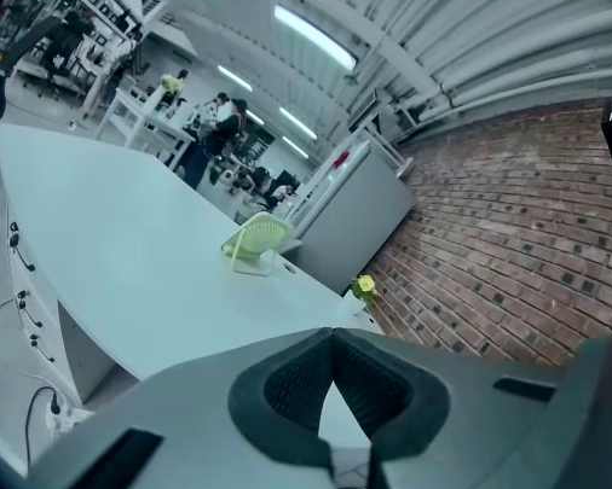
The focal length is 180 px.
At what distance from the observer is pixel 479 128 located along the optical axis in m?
0.94

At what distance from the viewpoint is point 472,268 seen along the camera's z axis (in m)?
0.61

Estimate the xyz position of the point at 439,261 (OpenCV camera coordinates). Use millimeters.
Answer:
(684, 93, 795)

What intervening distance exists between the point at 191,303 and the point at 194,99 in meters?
5.25

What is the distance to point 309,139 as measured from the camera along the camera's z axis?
4380 millimetres

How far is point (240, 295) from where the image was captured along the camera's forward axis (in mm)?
369

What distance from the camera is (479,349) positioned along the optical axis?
1.381 feet

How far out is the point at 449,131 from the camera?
1.33 meters

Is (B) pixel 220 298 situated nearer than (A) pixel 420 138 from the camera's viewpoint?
Yes

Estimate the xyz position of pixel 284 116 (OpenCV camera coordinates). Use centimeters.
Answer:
(-62.3, -329.2, 415.4)

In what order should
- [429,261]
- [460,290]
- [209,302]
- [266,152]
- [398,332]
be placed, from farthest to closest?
[266,152] → [429,261] → [398,332] → [460,290] → [209,302]

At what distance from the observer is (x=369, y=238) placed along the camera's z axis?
117.5 centimetres

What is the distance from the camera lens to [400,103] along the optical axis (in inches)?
66.08

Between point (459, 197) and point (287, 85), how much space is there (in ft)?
13.41

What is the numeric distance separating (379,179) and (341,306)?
83.6 centimetres

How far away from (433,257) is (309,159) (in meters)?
4.49

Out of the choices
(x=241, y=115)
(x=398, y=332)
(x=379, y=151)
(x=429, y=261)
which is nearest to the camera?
(x=398, y=332)

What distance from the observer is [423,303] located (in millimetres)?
746

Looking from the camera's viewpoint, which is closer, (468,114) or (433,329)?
(433,329)

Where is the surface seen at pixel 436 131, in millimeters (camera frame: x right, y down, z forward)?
(1466, -1325, 1576)

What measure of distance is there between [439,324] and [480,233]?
0.48 metres

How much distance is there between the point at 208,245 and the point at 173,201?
19.8cm
